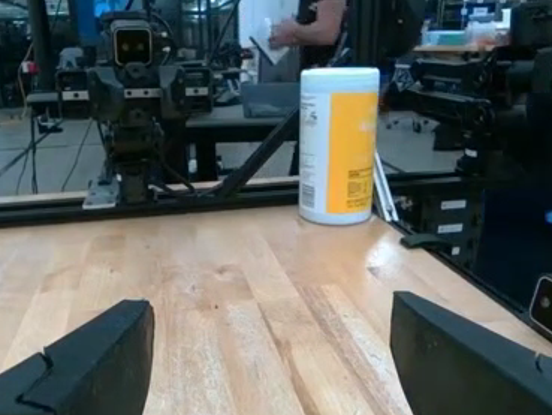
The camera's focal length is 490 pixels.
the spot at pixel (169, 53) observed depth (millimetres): 630
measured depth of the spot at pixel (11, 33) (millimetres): 5048
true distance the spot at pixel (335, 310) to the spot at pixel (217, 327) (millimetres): 116
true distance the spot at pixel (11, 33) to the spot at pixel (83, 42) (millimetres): 4798
